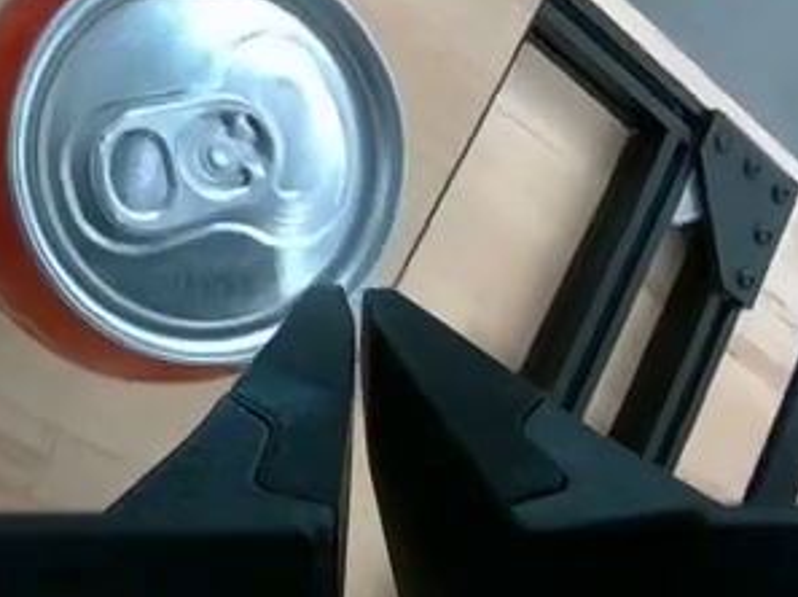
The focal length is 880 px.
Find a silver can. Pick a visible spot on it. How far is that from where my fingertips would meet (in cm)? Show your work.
Where the fingertips would meet: at (372, 332), depth ≈ 10.9 cm
Silver can: at (202, 114), depth ≈ 12.5 cm
Forward = object depth − fingertip depth = 12.5 − 10.9 = 1.6 cm
Right of the fingertips ≈ -2.3 cm
Down from the fingertips ≈ -2.8 cm
Total distance = √(forward² + right² + down²) = √(1.6² + (-2.3)² + (-2.8)²) = 4.0 cm
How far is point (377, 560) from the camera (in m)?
0.310
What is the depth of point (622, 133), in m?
0.359
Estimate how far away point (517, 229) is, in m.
0.338
